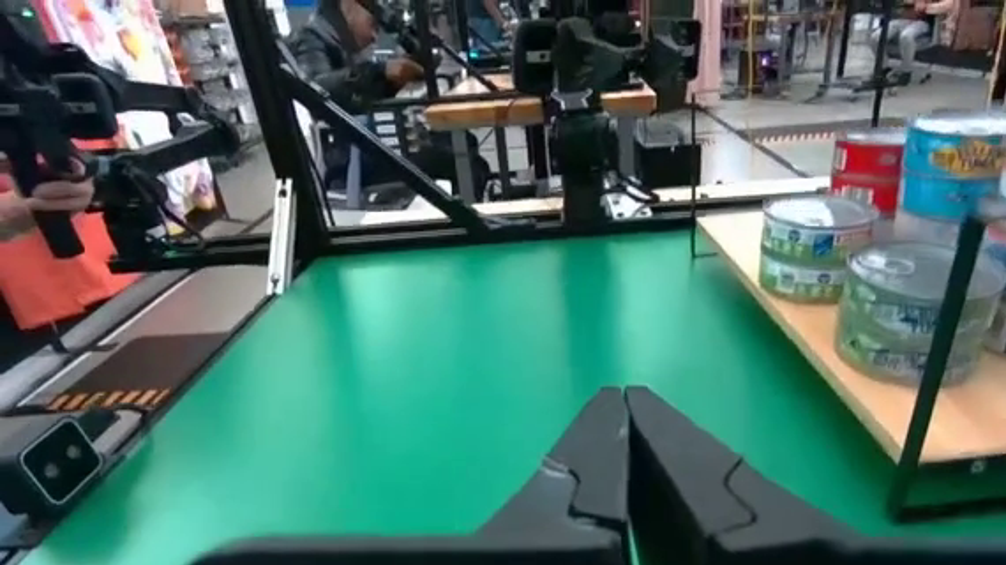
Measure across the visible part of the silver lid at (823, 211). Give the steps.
Real span ≈ 8.2 cm
Endpoints: (765, 211), (876, 211)
Span in pixels = 876 - 765 = 111 px
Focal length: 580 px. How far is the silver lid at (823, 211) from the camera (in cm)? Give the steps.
Distance = focal length · real span / span in pixels = 580 · 8.2 / 111 = 42.8 cm
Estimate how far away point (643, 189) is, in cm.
80.4
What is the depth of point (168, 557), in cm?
33.3
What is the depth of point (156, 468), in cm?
40.5
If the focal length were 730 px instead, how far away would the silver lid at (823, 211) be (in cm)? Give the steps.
Distance = focal length · real span / span in pixels = 730 · 8.2 / 111 = 53.9 cm
